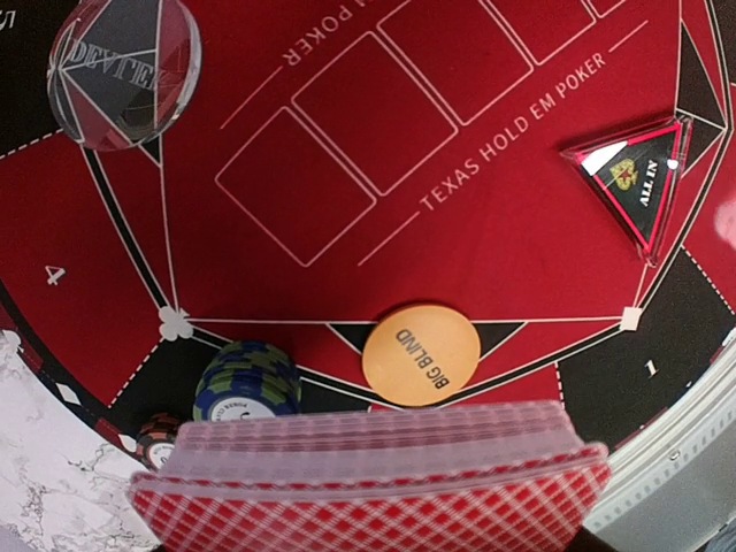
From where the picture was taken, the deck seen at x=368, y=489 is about 4.1cm away.
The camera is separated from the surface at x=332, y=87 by 11.4cm.
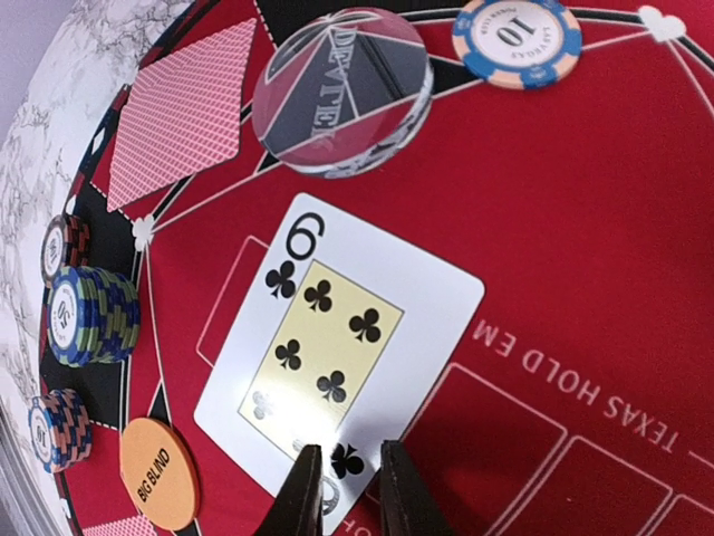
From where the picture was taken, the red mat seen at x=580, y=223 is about 8.3cm away.
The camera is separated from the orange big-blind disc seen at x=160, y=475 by 12.3cm.
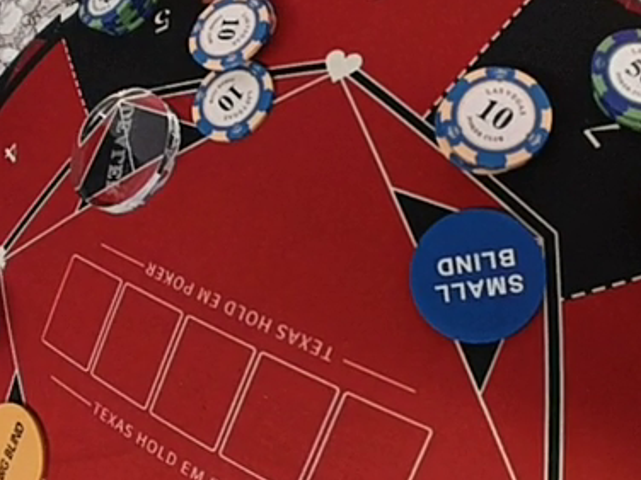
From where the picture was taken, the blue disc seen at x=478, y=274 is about 20.1cm away.
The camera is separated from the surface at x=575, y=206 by 19.8cm.
